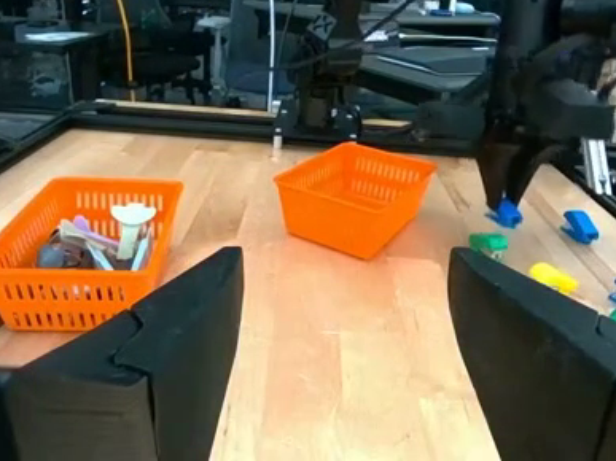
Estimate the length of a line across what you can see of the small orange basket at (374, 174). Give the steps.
Physical size: about 13.5 cm
Opposite edges: (284, 171), (412, 216)
Size in the image = sqrt((412 - 284)^2 + (216 - 171)^2) = 136 px
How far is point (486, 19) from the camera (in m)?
1.43
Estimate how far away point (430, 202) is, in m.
0.60
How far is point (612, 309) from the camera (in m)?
0.43
